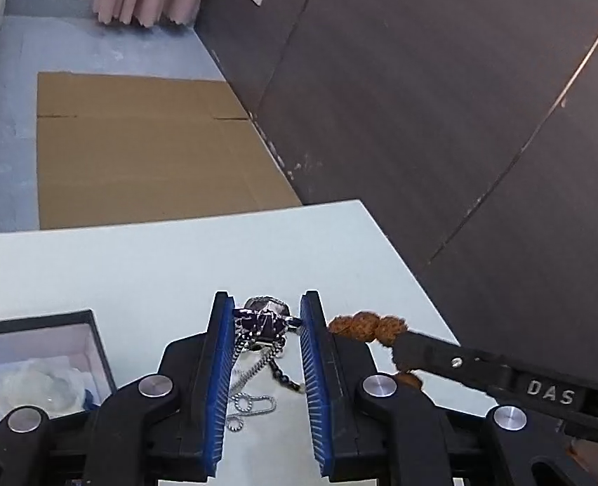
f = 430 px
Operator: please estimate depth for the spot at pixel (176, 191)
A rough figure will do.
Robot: It's roughly 105 cm from the lens.
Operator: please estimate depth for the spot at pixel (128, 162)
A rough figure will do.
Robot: It's roughly 105 cm from the lens.
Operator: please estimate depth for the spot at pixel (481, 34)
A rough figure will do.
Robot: It's roughly 70 cm from the lens.
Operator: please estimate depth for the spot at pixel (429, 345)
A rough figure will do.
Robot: It's roughly 21 cm from the lens.
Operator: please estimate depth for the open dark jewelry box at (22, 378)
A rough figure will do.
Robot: It's roughly 22 cm from the lens.
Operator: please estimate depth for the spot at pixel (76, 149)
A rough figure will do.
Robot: It's roughly 99 cm from the lens.
